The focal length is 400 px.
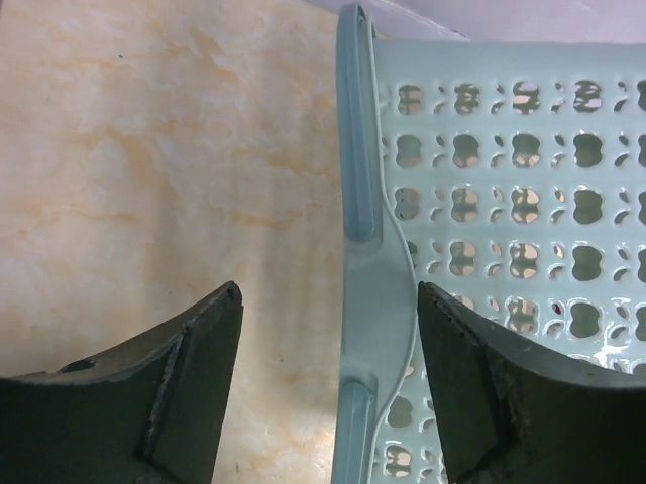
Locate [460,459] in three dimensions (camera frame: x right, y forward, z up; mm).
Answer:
(34, 99, -55)

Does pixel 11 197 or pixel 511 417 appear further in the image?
pixel 11 197

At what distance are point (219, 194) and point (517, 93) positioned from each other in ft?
0.707

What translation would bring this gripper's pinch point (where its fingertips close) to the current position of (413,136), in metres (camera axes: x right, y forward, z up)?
(0.036, 0.022, 0.065)

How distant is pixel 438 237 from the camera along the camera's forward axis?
0.556ft

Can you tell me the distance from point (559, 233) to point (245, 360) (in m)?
0.243

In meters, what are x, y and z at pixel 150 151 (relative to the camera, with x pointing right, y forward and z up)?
(-0.130, 0.288, 0.067)

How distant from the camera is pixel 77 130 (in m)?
0.272

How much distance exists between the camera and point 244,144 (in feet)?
1.017

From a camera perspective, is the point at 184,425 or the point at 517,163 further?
the point at 517,163

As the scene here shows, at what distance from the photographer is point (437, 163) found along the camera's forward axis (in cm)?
17.1

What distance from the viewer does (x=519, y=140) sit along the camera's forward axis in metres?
0.172

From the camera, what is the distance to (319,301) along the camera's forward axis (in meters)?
0.334

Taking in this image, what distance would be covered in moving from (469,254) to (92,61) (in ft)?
0.925

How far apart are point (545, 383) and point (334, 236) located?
0.918ft

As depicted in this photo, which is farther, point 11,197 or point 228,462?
point 228,462

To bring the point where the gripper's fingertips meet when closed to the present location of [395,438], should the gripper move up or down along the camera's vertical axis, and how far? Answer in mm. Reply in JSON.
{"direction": "down", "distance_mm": 63}

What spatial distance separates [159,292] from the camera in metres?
0.293

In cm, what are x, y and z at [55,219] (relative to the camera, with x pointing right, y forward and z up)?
(-18.8, 26.9, 1.6)

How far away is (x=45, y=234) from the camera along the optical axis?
26.7 cm

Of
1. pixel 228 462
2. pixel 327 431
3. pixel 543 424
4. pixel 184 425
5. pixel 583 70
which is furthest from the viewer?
pixel 327 431

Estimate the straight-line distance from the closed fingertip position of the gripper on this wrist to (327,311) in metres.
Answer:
0.192

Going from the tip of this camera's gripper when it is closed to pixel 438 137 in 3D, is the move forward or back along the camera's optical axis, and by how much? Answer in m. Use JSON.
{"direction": "forward", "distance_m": 0.022}

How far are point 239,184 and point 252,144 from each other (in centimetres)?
3.3

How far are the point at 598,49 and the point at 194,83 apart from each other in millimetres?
255

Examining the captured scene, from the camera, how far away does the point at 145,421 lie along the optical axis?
0.073 metres

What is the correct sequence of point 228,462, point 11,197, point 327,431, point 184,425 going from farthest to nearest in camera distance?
1. point 327,431
2. point 228,462
3. point 11,197
4. point 184,425
